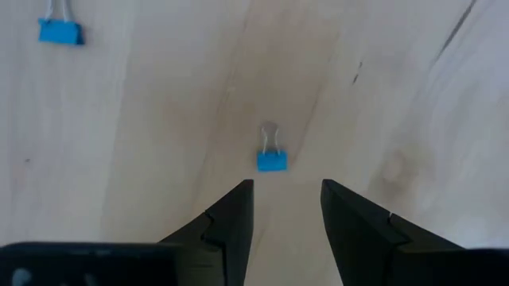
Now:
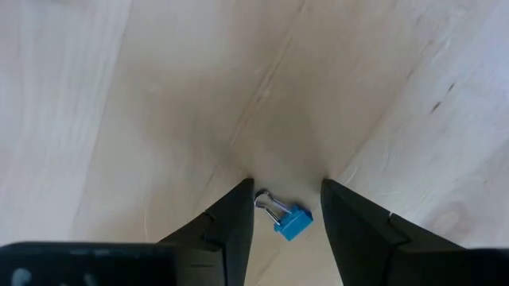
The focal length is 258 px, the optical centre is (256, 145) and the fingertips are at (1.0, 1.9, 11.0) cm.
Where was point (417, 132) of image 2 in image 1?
[347, 100]
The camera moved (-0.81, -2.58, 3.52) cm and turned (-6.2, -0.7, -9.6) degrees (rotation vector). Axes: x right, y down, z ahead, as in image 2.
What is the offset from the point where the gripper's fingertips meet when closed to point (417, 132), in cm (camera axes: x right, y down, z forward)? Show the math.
Match in image 1: (347, 100)
Lens distortion: small
Without the rotation = (347, 100) rotated by (6.2, 0.7, 9.6) degrees = (361, 87)
Disparity in x = 361 − 417 = -56 px
Pixels from centre = 361 − 256 = 105 px
Depth = (focal length × move right − pixels from centre × move ahead) ÷ disparity = (258 × (-0.81) − 105 × 3.52) ÷ (-56) = (-208.98 − 369.6) ÷ (-56) = -578.58 ÷ (-56) = 10.3 cm
Right of the camera = (x − centre x) × depth ÷ focal length = (417 − 256) × 10.3 ÷ 258 = 6.4 cm
Down from the camera = (y − centre y) × depth ÷ focal length = (132 − 145) × 10.3 ÷ 258 = -0.5 cm
Offset = (right, down, depth) − fingertips = (6.4, -0.5, 10.3) − (1.0, 1.9, 11.0) = (5.4, -2.4, -0.7) cm
If I closed now, would that point be between the fingertips? no
